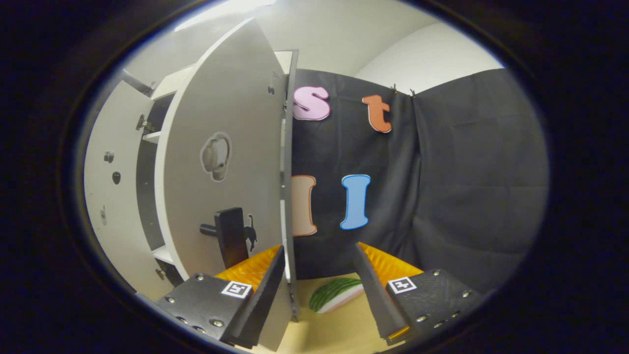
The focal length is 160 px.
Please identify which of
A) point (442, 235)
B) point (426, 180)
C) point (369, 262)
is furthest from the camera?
point (426, 180)

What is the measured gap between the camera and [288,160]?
316 millimetres

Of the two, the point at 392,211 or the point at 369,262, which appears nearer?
the point at 369,262

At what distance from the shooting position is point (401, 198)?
79.5cm

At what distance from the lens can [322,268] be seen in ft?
2.44

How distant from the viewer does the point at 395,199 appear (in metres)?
0.79

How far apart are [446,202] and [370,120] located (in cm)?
67.5

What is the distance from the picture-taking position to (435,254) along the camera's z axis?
623mm

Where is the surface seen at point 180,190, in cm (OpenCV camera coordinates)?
(-10.3, 0.8, 8.7)

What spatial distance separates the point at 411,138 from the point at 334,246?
851 mm

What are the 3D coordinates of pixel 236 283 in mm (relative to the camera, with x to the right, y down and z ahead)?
(-47, 70, 66)

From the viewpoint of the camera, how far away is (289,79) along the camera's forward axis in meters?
0.32

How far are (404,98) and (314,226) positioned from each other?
1.12m

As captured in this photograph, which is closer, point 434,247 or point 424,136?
point 434,247

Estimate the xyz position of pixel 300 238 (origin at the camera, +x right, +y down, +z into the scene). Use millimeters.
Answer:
(-73, 312, 704)

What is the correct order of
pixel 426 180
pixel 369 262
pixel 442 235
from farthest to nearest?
pixel 426 180
pixel 442 235
pixel 369 262

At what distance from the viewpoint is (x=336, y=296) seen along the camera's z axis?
17.98 inches

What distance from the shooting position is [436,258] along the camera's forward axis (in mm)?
607

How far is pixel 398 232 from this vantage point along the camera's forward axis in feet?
2.68

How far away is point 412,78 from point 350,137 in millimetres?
1000

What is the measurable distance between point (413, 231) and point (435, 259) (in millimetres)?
277

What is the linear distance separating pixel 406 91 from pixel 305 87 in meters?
0.93

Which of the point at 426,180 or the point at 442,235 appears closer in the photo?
the point at 442,235
